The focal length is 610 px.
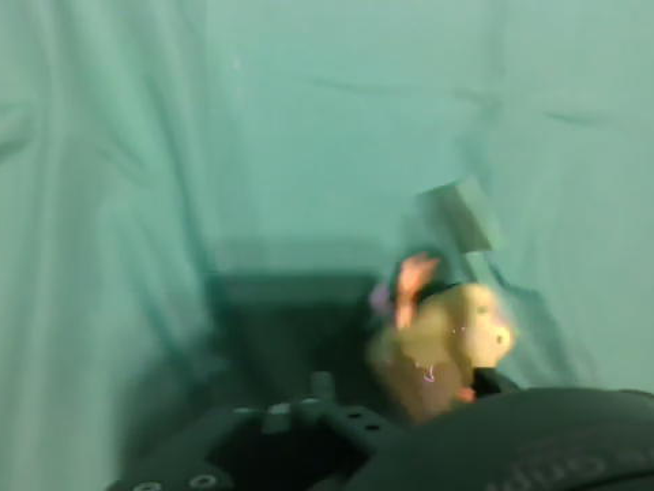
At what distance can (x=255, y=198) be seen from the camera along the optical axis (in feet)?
1.13

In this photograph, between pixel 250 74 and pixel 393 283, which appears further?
pixel 393 283

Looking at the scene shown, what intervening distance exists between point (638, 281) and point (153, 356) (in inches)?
11.44

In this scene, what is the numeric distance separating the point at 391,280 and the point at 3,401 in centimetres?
22.7

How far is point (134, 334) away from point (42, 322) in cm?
4.9

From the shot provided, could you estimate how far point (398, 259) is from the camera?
35.9 cm

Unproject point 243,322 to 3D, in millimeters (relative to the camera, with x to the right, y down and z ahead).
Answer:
(-48, 44, 349)

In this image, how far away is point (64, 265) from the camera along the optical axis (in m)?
0.33

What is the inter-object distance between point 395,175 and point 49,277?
200 mm

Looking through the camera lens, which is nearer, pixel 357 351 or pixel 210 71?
pixel 210 71

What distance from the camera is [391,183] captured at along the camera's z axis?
355 mm

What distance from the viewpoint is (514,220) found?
1.204ft

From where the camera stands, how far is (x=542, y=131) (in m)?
0.36

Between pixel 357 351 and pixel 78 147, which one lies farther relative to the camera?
pixel 357 351

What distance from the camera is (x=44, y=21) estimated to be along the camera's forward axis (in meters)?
0.32

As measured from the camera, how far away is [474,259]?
0.37 m

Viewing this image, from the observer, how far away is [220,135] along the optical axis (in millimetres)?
337

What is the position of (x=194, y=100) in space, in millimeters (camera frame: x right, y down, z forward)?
(-72, -79, 333)

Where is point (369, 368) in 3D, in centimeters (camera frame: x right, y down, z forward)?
(2.5, 7.2, 36.3)

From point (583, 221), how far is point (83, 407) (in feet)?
1.01

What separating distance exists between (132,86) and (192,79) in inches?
1.26
